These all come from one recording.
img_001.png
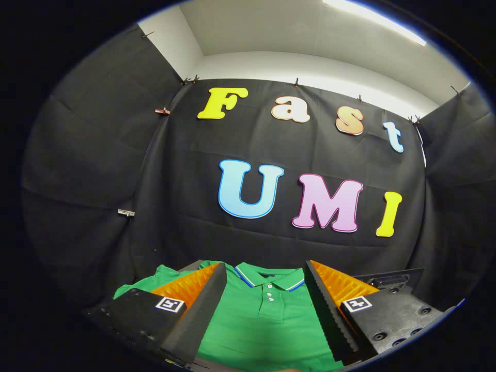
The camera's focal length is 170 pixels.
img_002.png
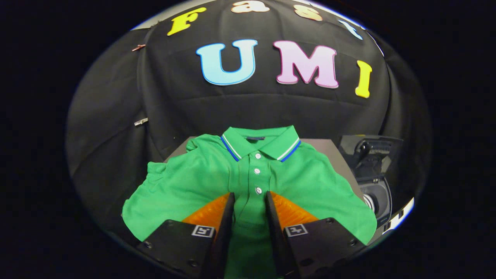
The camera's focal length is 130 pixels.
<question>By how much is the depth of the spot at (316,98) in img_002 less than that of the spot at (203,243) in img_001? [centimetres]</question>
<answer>22.4 cm.</answer>
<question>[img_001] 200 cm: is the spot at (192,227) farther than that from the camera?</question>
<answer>No.</answer>
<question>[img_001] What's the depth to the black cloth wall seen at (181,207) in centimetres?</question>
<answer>93.2 cm.</answer>
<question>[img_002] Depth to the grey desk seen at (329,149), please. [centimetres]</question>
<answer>42.0 cm.</answer>
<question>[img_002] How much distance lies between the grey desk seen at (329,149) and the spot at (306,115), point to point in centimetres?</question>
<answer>37.0 cm.</answer>
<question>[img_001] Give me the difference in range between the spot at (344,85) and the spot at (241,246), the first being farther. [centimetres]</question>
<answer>15.3 cm.</answer>
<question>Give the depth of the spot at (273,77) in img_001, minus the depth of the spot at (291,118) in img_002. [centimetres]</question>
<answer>36.0 cm.</answer>
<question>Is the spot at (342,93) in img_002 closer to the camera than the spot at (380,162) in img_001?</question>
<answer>Yes.</answer>
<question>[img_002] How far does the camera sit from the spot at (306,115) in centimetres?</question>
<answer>71.6 cm.</answer>
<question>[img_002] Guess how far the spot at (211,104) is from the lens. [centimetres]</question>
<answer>72.6 cm.</answer>
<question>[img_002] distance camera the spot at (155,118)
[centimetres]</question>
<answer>78.5 cm.</answer>
